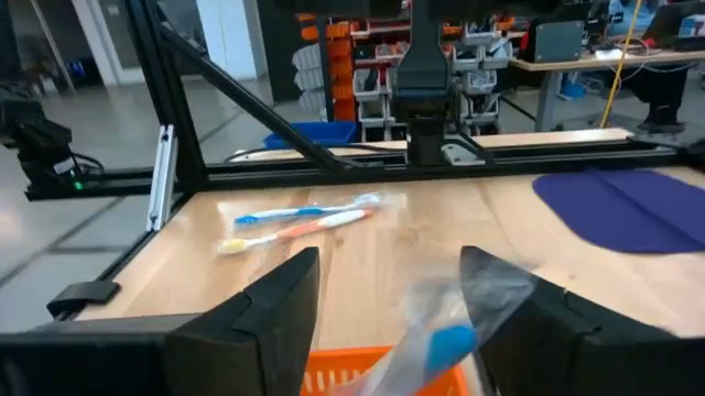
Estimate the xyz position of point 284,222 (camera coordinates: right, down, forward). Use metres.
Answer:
(-0.088, 0.030, 0.449)

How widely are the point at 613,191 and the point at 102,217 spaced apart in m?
2.735

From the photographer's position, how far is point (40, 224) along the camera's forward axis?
89.96 inches

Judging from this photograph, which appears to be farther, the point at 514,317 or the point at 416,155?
the point at 416,155

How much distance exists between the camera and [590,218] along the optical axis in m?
0.398

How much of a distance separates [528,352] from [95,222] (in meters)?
2.779

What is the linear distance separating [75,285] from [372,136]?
1.957 metres

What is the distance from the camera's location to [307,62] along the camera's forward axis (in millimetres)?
2441

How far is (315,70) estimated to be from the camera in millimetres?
2459

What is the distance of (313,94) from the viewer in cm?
259.9

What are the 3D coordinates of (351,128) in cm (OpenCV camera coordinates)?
(-1.5, -45.0, 224.8)

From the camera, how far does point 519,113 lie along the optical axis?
343.9 cm

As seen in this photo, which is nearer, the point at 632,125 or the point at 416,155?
the point at 416,155

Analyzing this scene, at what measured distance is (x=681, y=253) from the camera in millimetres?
335

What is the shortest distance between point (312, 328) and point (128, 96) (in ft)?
20.884

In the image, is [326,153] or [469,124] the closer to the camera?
[326,153]

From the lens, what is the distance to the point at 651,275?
1.025 ft

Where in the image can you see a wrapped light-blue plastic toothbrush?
(441, 343)
